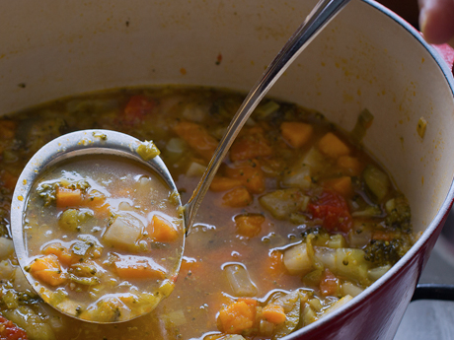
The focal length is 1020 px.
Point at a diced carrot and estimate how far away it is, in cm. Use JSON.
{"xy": [136, 268], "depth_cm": 49.1}
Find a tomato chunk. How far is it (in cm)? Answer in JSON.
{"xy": [332, 211], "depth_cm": 53.2}
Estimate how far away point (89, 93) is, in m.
0.607
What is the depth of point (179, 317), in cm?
49.4
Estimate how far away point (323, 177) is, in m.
0.554
